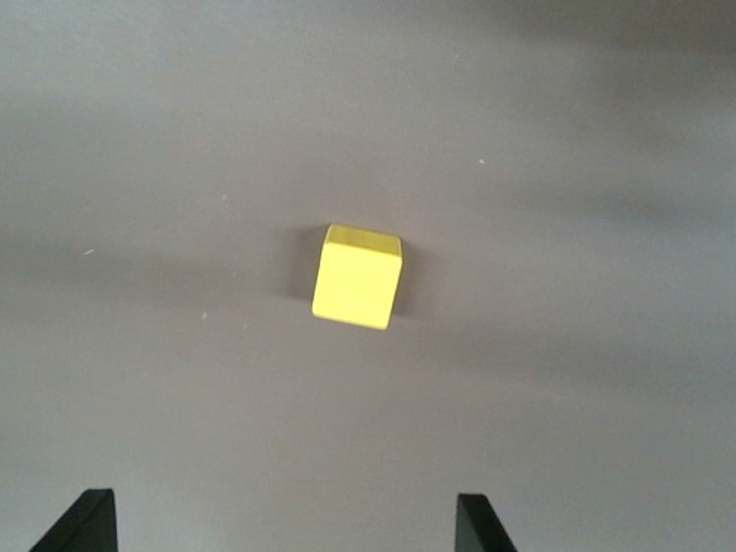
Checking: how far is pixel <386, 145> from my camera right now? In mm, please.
approximately 382 millimetres

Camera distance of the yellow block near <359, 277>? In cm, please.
approximately 36.4 centimetres

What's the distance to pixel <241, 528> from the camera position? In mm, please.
approximately 492 millimetres

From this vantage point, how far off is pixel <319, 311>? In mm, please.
approximately 371 millimetres

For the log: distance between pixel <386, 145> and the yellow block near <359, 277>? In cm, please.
approximately 8.9 centimetres

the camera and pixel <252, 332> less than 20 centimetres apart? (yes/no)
no

